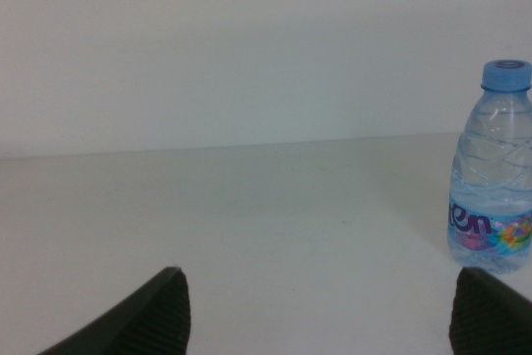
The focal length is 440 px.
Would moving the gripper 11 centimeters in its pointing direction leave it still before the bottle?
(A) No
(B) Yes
B
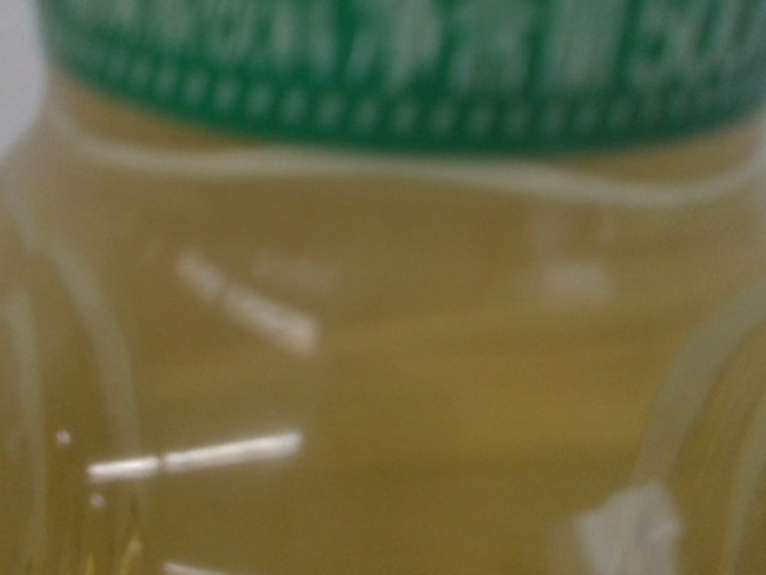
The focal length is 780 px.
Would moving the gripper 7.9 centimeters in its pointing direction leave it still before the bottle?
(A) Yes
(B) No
A
